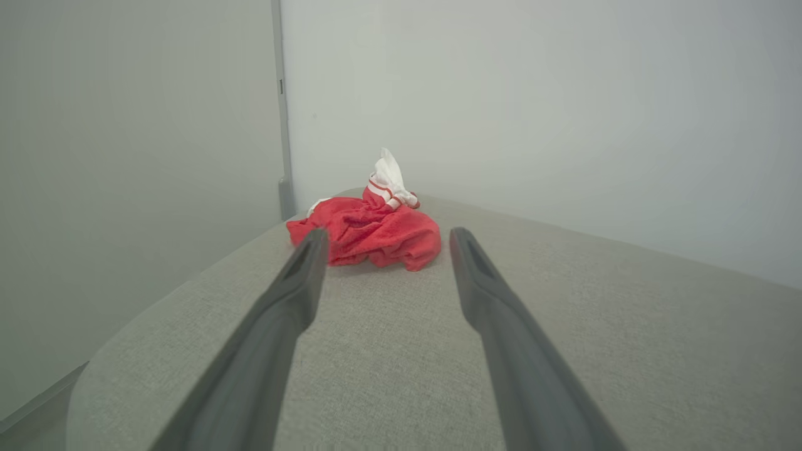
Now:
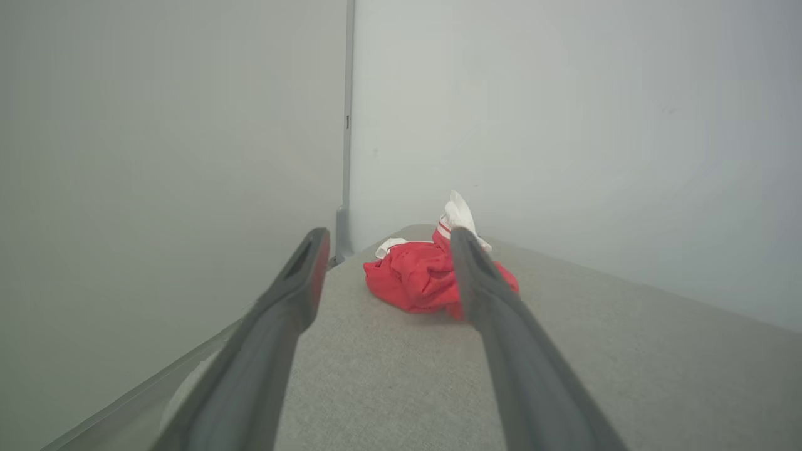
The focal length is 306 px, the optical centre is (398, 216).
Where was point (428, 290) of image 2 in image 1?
[345, 239]
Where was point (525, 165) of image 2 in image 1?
[460, 124]
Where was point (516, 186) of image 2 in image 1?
[453, 145]
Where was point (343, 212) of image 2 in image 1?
[286, 183]
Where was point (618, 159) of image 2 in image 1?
[543, 113]
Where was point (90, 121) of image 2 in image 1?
out of view
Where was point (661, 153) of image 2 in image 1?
[582, 105]
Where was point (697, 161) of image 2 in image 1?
[613, 112]
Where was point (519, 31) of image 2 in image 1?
out of view
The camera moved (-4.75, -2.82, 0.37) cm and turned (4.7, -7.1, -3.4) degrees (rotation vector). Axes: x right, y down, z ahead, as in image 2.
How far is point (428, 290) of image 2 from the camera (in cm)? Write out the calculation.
Match in image 1: (345, 239)
Lens distortion: small
Without the rotation = (345, 239) rotated by (-4.7, 7.1, 3.4) degrees = (381, 262)
Parallax in x = 381 - 428 = -47 px
Pixels from centre = 381 - 398 = -17 px
Depth = (focal length · move right - pixels from centre · move ahead) / parallax = (306 · (-4.75) - (-17) · 0.37) / (-47) = (-1453.5 - (-6.29)) / (-47) = -1447.21 / (-47) = 30.8 cm
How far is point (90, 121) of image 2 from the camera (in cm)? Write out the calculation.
Match in image 1: out of view, so can't triangulate
Depth ≈ 41.2 cm
